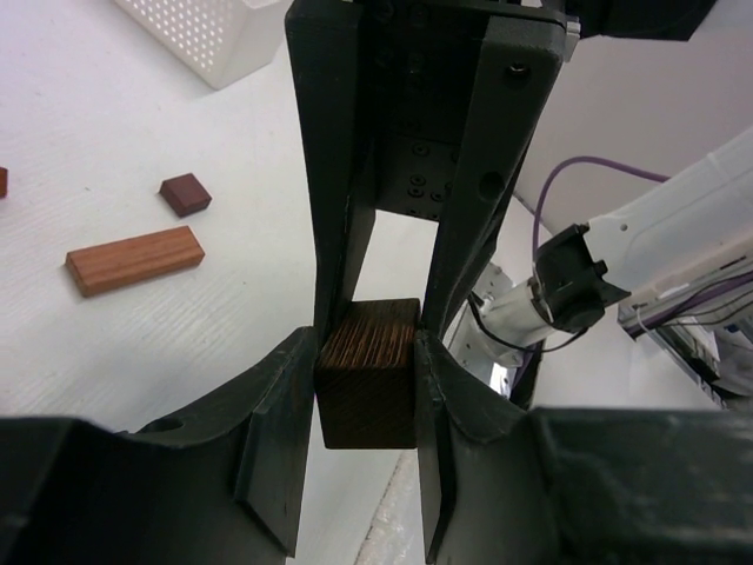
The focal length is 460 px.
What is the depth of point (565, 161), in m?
0.70
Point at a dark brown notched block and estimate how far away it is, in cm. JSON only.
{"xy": [365, 381], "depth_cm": 13.6}
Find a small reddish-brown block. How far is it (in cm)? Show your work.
Position in the image: (184, 193)
Endpoints: (172, 179), (198, 210)
Span in pixels = √((198 - 172)² + (210 - 179)²) = 40 px
Physical span ≈ 3.2 cm
Depth = focal length · physical span / span in pixels = 460 · 3.2 / 40 = 36.8 cm
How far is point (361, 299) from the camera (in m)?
0.46
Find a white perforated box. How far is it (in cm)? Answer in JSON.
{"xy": [224, 38], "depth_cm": 43.7}
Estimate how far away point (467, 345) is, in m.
0.50
